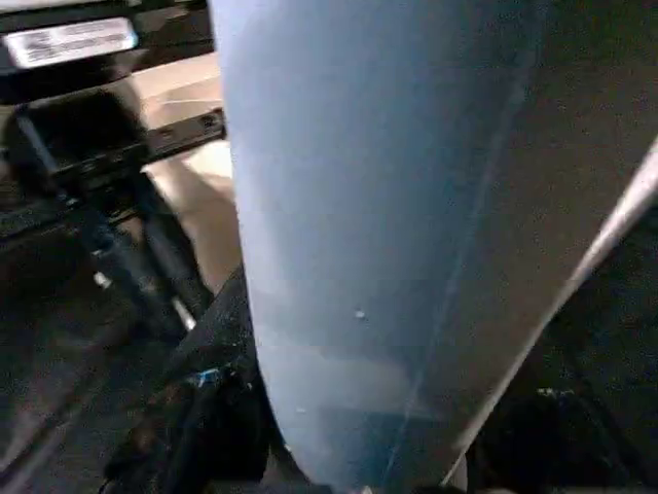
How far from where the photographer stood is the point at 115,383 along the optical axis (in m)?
0.184

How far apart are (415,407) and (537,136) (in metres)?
0.043

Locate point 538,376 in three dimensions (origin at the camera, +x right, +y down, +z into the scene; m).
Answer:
(0.035, 0.021, 0.067)

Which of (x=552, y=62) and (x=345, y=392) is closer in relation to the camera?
(x=552, y=62)

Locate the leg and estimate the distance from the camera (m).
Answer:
[360, 225], 0.047 m

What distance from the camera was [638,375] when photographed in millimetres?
185

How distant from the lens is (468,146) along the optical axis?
0.040 metres

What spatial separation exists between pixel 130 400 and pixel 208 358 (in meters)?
0.136

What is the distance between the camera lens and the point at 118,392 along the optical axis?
0.594 feet

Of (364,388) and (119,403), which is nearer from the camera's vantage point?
(364,388)

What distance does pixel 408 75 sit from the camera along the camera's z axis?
37 millimetres

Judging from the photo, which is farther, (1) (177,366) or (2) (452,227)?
(1) (177,366)

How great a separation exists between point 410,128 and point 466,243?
15 millimetres

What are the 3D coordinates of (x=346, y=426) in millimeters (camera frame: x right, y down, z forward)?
(3, 30, 68)

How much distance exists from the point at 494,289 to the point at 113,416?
179 mm

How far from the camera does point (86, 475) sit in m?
0.156

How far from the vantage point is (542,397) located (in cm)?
6.5

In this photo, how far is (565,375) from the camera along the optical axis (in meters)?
0.066
